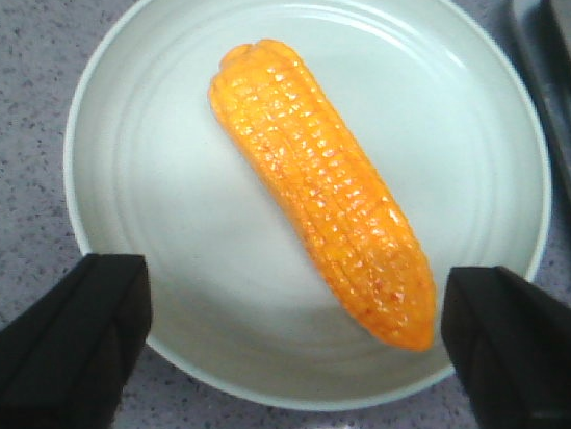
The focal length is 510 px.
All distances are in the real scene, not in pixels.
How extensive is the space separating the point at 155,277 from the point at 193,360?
38 mm

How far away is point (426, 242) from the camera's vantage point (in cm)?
22.5

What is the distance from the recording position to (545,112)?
24.4cm

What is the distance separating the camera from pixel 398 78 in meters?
0.245

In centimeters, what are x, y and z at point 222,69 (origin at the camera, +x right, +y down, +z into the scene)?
(-2.6, -6.0, 20.8)

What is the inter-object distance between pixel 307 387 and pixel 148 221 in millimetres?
91

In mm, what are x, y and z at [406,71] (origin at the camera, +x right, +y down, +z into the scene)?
(60, -71, 246)

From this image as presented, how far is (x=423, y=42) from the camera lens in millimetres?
251

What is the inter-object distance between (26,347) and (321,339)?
13.8 cm

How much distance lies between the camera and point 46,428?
0.070 metres

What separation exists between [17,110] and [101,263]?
0.159m

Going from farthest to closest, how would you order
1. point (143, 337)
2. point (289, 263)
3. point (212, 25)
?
point (212, 25)
point (289, 263)
point (143, 337)

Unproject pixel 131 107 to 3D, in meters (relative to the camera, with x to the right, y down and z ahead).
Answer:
(-0.068, -0.047, 0.224)

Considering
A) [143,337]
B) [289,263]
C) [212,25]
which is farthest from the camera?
[212,25]

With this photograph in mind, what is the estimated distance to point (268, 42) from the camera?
0.205 meters

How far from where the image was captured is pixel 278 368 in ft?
0.635

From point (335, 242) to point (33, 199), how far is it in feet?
0.419

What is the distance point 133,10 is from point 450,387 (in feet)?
0.678

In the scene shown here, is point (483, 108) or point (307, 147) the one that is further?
point (483, 108)

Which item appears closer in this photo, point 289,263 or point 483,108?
point 289,263

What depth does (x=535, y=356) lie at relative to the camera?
8.0cm

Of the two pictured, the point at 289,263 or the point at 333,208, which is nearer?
the point at 333,208

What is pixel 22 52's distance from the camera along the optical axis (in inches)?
9.25
